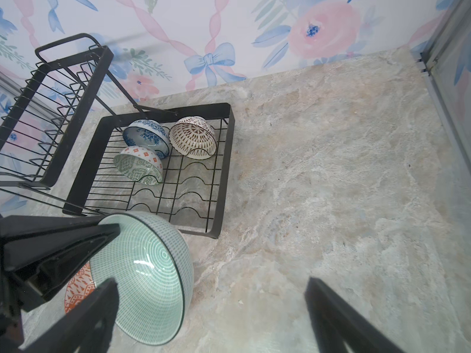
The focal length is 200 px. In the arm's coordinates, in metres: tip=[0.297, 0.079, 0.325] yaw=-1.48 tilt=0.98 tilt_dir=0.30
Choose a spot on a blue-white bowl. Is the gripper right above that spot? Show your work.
Blue-white bowl: pixel (147, 129)
Spot straight below the gripper: (263, 285)
Offset right in the image ≈ -0.207 m
Offset up in the image ≈ 0.295 m
Image right, in the arm's axes = (cos(yaw), sin(yaw)) = (cos(-1.48), sin(-1.48)) = (0.091, -0.996)
Image up, in the arm's axes = (-sin(yaw), cos(yaw)) = (0.996, 0.091)
Move = offset right × image right + offset up × image up = -0.207 × (0.091, -0.996) + 0.295 × (0.996, 0.091) = (0.275, 0.233) m
Target = tip + move = (0.297, 0.079) + (0.275, 0.233) = (0.572, 0.312) m
Distance to move = √(0.275² + 0.233²) = 0.360 m
Lined up (within 0.02 m)? 0.360 ≥ 0.02, so no
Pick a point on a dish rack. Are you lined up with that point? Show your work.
Dish rack: pixel (195, 213)
Spot straight below the gripper: (263, 285)
Offset right in the image ≈ -0.135 m
Offset up in the image ≈ 0.140 m
Image right, in the arm's axes = (cos(yaw), sin(yaw)) = (cos(-1.48), sin(-1.48)) = (0.091, -0.996)
Image up, in the arm's axes = (-sin(yaw), cos(yaw)) = (0.996, 0.091)
Move = offset right × image right + offset up × image up = -0.135 × (0.091, -0.996) + 0.140 × (0.996, 0.091) = (0.127, 0.147) m
Target = tip + move = (0.297, 0.079) + (0.127, 0.147) = (0.424, 0.226) m
Distance to move = √(0.127² + 0.147²) = 0.194 m
Lined up (within 0.02 m)? 0.194 ≥ 0.02, so no
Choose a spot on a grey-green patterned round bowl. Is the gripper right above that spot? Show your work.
Grey-green patterned round bowl: pixel (145, 258)
Spot straight below the gripper: (263, 285)
Offset right in the image ≈ -0.106 m
Offset up in the image ≈ 0.027 m
Image right, in the arm's axes = (cos(yaw), sin(yaw)) = (cos(-1.48), sin(-1.48)) = (0.091, -0.996)
Image up, in the arm's axes = (-sin(yaw), cos(yaw)) = (0.996, 0.091)
Move = offset right × image right + offset up × image up = -0.106 × (0.091, -0.996) + 0.027 × (0.996, 0.091) = (0.017, 0.108) m
Target = tip + move = (0.297, 0.079) + (0.017, 0.108) = (0.314, 0.187) m
Distance to move = √(0.017² + 0.108²) = 0.109 m
Lined up (within 0.02 m)? 0.109 ≥ 0.02, so no
